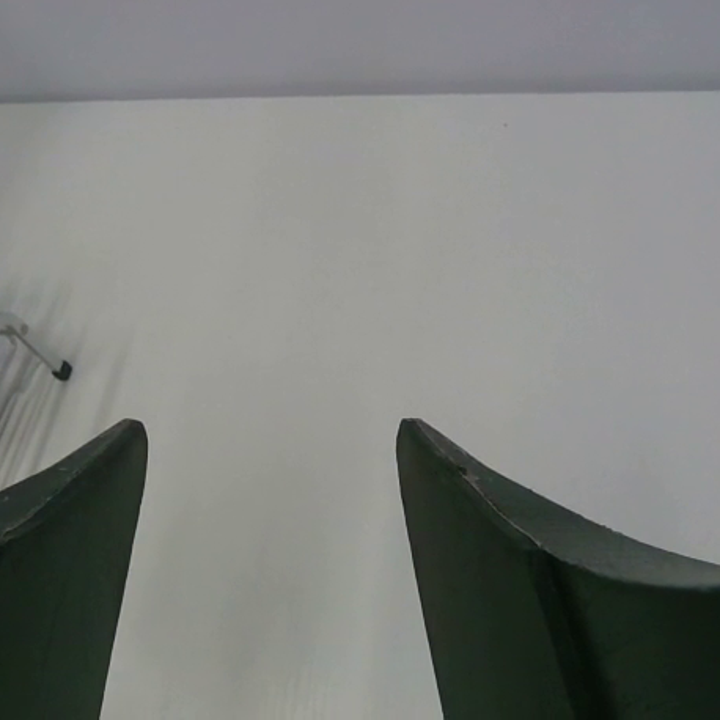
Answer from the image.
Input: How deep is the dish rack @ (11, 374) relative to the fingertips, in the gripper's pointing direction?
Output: 9.3 in
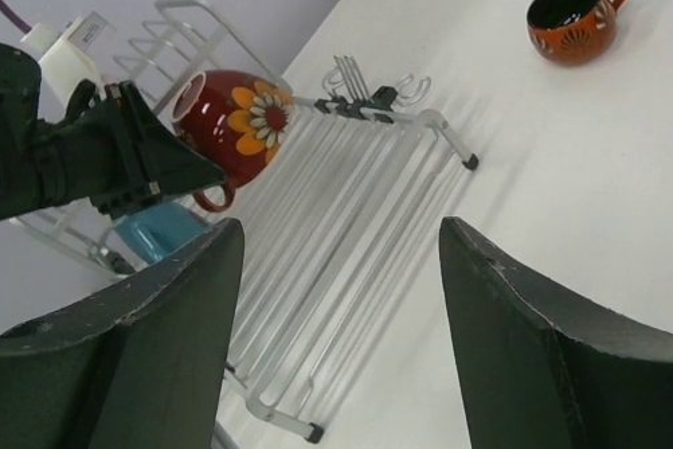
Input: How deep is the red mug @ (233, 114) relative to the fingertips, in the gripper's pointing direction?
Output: 9.6 in
